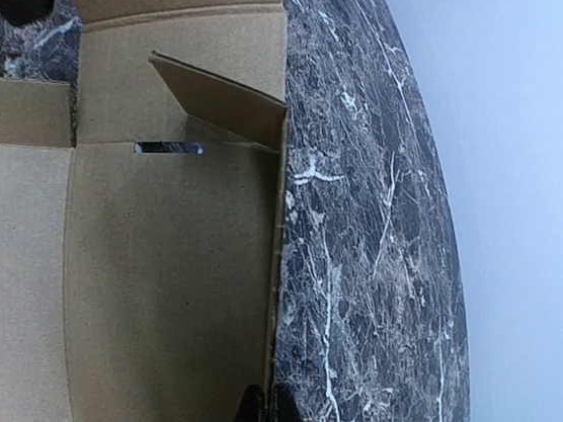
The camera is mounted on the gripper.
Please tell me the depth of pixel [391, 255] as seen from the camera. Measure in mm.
372 millimetres

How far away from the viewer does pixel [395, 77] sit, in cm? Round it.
47 centimetres

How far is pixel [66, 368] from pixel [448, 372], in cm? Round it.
52 centimetres

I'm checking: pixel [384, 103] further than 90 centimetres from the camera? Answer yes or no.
No

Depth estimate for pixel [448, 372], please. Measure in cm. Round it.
45 centimetres

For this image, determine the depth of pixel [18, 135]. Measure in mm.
121 millimetres

